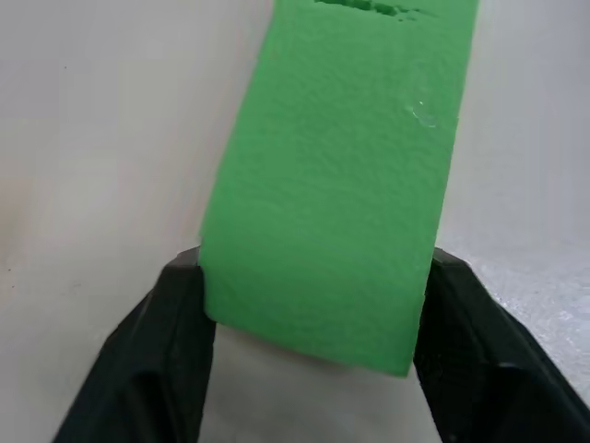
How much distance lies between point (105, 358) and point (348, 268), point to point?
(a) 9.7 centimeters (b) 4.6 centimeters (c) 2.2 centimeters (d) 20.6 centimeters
(b) 4.6 centimeters
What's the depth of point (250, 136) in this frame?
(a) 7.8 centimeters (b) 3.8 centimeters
(a) 7.8 centimeters
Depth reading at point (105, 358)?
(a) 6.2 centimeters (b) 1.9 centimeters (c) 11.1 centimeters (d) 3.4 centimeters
(a) 6.2 centimeters
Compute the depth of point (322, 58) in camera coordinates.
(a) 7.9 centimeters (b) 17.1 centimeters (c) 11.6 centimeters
(a) 7.9 centimeters
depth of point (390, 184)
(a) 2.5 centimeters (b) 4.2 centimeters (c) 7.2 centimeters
(c) 7.2 centimeters
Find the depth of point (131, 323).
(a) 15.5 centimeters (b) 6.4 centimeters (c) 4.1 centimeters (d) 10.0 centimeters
(b) 6.4 centimeters
